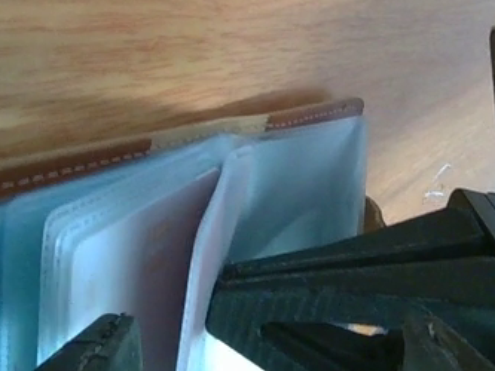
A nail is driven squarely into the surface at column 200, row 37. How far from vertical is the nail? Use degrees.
0
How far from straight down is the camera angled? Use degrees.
59
